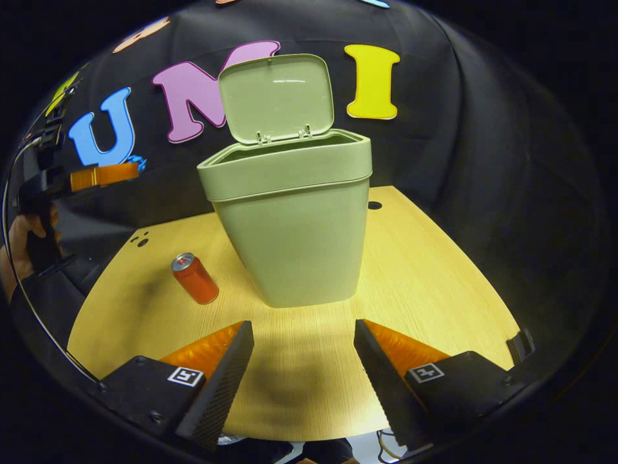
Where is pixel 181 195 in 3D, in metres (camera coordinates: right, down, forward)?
(-0.446, -0.150, 0.620)

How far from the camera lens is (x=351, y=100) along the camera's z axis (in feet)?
1.492

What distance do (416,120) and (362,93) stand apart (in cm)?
20.7

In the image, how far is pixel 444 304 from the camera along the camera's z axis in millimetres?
292

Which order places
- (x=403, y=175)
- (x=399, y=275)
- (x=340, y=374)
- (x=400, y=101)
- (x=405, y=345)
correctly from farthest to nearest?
(x=403, y=175), (x=400, y=101), (x=399, y=275), (x=340, y=374), (x=405, y=345)

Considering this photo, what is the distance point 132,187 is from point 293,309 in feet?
2.360

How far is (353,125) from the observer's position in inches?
20.39

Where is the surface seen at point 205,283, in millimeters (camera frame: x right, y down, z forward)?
(-198, 110, 350)

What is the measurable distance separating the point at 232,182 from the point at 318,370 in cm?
30.0

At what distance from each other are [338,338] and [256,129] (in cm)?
42.6

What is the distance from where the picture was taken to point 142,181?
1.712 ft

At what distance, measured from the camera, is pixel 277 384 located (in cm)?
21.9

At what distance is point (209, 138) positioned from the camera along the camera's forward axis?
18.71 inches

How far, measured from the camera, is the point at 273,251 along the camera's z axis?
10.06 inches

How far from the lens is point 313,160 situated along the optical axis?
7.29 inches

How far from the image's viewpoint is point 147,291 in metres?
0.401

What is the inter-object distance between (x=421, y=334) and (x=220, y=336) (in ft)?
0.980

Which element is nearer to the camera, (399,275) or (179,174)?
(399,275)

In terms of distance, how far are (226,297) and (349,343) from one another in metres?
0.259

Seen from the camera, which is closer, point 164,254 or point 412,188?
point 164,254

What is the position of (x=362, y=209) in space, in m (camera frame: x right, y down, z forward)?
(0.063, -0.030, 0.236)

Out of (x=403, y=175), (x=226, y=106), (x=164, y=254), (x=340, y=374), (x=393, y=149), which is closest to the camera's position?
(x=340, y=374)

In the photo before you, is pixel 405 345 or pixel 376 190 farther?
pixel 376 190
